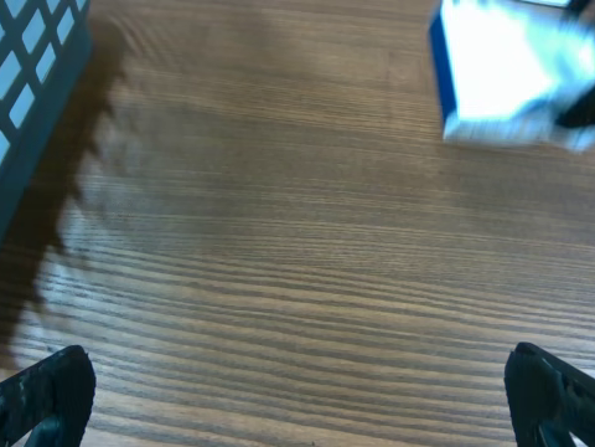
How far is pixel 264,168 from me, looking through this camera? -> 292 mm
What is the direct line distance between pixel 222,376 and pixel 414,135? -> 227 mm
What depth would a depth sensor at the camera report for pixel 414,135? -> 320 mm
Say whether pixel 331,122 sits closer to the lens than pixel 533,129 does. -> no
